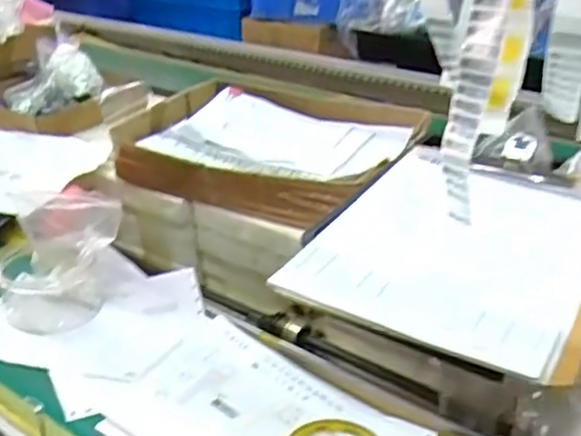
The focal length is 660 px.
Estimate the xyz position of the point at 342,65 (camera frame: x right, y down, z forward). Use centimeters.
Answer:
(11.5, -33.9, 147.7)

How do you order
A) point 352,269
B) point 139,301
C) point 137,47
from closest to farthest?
point 352,269, point 139,301, point 137,47

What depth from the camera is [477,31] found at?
520 mm

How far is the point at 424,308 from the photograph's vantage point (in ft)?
1.669

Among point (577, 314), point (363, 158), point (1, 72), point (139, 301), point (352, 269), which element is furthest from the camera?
point (1, 72)

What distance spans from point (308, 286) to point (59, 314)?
304mm

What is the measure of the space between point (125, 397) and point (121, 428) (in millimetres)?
38

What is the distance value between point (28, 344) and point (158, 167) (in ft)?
0.924

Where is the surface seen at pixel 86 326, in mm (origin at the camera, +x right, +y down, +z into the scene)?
(-205, 109, 664)

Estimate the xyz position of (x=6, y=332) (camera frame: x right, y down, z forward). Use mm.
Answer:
(-282, 114, 653)

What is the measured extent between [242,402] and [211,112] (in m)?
0.495

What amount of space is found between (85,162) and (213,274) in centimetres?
24.8

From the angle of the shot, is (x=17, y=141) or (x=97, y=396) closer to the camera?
(x=97, y=396)

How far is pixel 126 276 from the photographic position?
67.8cm

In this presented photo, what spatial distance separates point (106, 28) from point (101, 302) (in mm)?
1249

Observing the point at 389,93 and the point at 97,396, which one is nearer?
the point at 97,396

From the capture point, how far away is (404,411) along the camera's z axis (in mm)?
533

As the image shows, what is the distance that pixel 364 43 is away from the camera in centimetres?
152.9

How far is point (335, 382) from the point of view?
567 mm

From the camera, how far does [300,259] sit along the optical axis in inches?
21.37

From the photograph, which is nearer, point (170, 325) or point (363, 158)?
point (170, 325)

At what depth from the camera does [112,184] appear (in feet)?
2.879

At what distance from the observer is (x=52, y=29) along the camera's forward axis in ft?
3.819
